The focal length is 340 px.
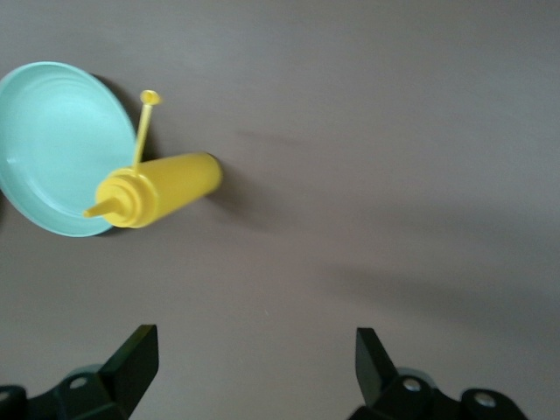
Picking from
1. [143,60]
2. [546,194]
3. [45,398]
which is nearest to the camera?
[45,398]

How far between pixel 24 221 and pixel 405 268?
1.619 feet

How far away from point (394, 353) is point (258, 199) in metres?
0.24

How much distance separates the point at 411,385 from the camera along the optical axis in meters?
0.10

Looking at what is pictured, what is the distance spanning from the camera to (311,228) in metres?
0.38

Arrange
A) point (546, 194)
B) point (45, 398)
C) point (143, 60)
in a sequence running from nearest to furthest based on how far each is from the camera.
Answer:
point (45, 398), point (546, 194), point (143, 60)

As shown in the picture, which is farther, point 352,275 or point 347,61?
point 352,275

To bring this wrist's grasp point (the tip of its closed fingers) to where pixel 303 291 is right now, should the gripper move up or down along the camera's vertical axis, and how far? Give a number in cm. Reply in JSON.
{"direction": "down", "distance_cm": 3.6}

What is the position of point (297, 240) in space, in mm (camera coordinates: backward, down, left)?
(-388, 33, -17)

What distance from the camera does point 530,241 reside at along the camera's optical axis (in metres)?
0.34

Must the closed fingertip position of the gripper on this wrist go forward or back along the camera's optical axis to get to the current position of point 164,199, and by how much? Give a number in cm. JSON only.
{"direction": "forward", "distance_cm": 10.6}

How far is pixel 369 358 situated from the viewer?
0.12m

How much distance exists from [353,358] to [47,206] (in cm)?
42.7

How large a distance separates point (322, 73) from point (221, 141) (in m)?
0.13

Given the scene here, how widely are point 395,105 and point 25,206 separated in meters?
0.45

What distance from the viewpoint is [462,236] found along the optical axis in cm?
35.4

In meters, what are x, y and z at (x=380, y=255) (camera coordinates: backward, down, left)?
(-0.375, 0.049, -0.108)

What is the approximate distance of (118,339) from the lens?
47.5 cm

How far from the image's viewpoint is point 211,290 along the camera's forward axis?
0.43m

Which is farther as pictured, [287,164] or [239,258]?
[239,258]

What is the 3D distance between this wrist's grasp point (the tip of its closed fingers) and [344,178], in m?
0.23

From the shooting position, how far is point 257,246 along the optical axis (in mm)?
399

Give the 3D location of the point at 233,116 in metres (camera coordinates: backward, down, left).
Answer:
(-0.366, -0.102, 0.053)

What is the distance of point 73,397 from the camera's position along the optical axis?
0.10 m

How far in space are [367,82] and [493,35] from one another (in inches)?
4.58

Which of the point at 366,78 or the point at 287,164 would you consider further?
the point at 287,164

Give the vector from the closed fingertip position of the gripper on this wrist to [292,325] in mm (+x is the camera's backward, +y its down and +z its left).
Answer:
(-254, 82, -24)
